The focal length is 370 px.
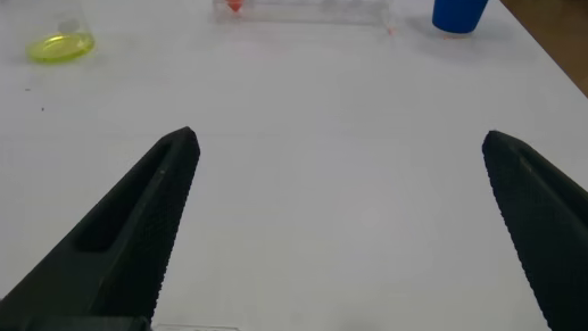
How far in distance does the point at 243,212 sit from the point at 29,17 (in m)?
0.322

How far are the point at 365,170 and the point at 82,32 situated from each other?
1.199 feet

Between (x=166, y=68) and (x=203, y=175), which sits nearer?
(x=203, y=175)

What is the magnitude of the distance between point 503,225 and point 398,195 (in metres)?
0.080

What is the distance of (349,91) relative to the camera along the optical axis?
0.395m

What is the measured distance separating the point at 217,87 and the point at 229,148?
9.9 centimetres

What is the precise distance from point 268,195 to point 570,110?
328 mm

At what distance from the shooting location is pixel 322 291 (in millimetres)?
239

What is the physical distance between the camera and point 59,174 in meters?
0.312

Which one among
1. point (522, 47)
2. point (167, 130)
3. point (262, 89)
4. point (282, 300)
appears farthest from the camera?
point (522, 47)

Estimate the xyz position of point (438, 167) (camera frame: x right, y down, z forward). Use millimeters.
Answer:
(126, 2, 315)

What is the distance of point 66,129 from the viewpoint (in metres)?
0.352

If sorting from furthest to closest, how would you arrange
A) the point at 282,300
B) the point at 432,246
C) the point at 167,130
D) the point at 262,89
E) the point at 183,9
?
the point at 183,9
the point at 262,89
the point at 167,130
the point at 432,246
the point at 282,300

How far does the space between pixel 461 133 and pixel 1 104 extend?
17.92 inches

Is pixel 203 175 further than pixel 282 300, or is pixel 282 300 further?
pixel 203 175

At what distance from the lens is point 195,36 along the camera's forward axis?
48.0 cm

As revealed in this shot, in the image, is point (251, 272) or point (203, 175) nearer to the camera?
point (251, 272)

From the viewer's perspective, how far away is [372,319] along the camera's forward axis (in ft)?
0.742

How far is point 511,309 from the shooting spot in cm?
22.8

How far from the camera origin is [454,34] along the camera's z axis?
48.5 centimetres

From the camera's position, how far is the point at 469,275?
245 mm

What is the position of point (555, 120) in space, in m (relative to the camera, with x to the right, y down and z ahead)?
(0.266, -0.046, 0.358)

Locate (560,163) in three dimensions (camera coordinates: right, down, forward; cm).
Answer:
(23.9, -0.2, 31.7)
